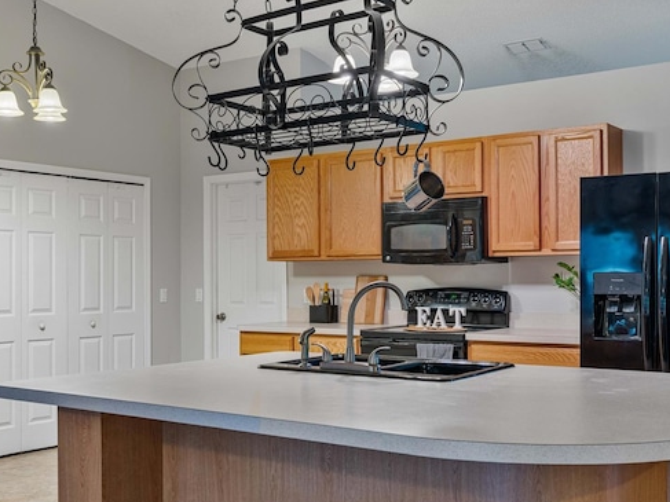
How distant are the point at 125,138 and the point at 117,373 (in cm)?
363

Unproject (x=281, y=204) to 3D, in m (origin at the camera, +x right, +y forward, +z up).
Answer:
(-0.37, 5.77, 0.32)

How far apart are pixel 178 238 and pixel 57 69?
5.34ft

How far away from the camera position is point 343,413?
210cm

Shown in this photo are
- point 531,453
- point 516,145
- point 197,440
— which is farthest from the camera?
point 516,145

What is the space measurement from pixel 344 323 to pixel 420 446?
152 inches

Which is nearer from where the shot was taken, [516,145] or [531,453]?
[531,453]

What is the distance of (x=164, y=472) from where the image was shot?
9.35 ft

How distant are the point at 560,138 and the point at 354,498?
2.88 m

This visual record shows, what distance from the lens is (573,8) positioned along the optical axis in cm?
473

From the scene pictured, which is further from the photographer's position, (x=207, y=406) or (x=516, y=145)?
(x=516, y=145)

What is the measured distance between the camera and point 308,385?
2.62 meters

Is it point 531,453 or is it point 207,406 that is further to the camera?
point 207,406

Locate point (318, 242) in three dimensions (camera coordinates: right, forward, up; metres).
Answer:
(-0.11, 5.61, 0.06)

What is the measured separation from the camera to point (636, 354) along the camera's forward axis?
3989 mm

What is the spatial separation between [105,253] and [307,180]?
171 centimetres

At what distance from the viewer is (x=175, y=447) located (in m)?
2.83

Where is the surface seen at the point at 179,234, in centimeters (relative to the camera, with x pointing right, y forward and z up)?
(-127, 679, 13)

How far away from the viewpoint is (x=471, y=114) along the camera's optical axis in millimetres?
5391

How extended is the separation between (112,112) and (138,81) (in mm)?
358

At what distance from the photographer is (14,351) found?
5613mm

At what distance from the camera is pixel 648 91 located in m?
4.75

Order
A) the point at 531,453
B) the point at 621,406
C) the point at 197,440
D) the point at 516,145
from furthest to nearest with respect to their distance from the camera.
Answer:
the point at 516,145 > the point at 197,440 > the point at 621,406 > the point at 531,453
